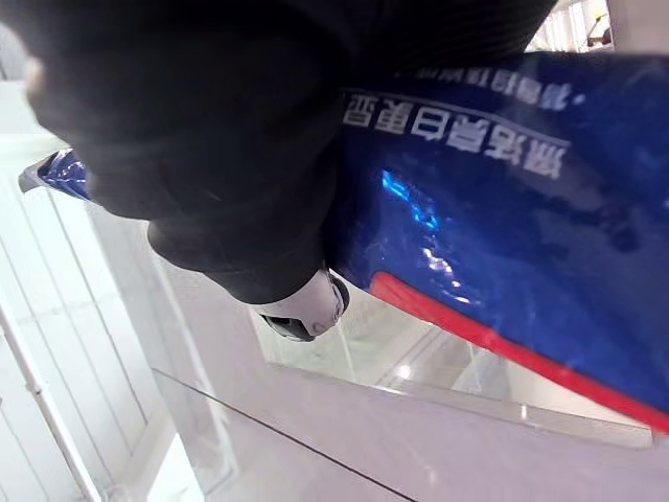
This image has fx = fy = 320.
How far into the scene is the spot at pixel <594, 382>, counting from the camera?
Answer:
The spot at pixel <594, 382> appears at a camera distance of 52 mm.
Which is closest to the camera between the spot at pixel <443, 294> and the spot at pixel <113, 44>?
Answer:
Of the spot at pixel <443, 294> and the spot at pixel <113, 44>, the camera is closer to the spot at pixel <113, 44>.
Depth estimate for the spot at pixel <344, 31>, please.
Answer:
The depth at the spot at pixel <344, 31> is 44 mm.
